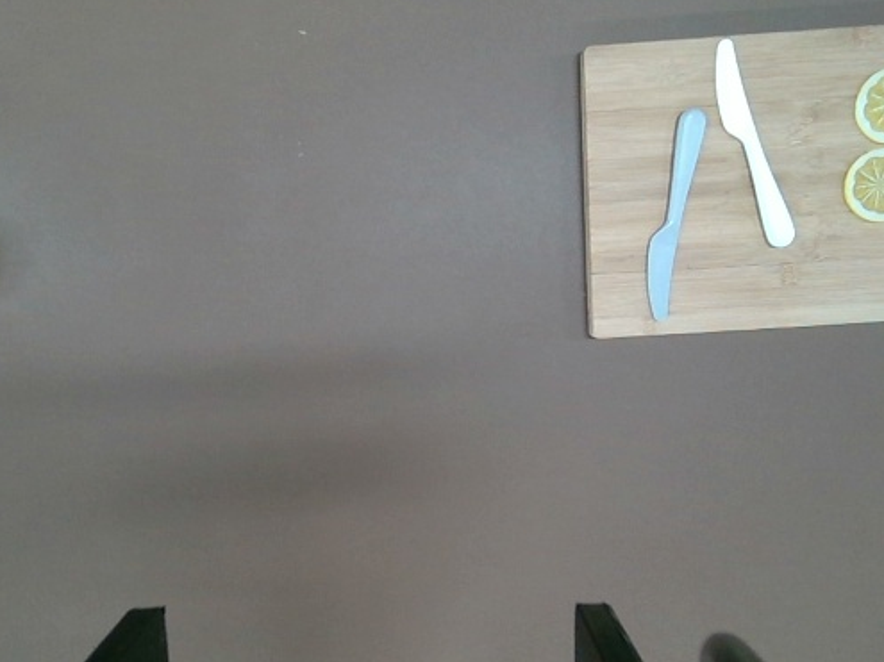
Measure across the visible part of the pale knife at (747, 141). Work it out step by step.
Physical size ≈ 17.3 cm
Edge pixels: (716, 48), (782, 246)
Size in the image = √((782 - 716)² + (246 - 48)²) = 209 px
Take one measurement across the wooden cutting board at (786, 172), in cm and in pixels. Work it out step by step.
Physical size ≈ 24.2 cm
Edge pixels: (777, 33), (796, 325)
Size in the image = √((796 - 777)² + (325 - 33)²) = 293 px
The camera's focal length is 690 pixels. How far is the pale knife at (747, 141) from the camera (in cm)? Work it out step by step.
Distance = focal length × physical size / size in the image = 690 × 17.3 / 209 = 57.1 cm
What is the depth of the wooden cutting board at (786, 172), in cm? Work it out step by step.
Distance = focal length × physical size / size in the image = 690 × 24.2 / 293 = 57.0 cm
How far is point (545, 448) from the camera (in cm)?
61.9
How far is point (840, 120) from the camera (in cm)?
56.8
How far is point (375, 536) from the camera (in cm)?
63.3
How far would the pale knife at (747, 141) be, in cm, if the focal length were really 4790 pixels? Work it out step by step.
Distance = focal length × physical size / size in the image = 4790 × 17.3 / 209 = 396.5 cm
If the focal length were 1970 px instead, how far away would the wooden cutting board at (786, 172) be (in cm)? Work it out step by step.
Distance = focal length × physical size / size in the image = 1970 × 24.2 / 293 = 162.7 cm
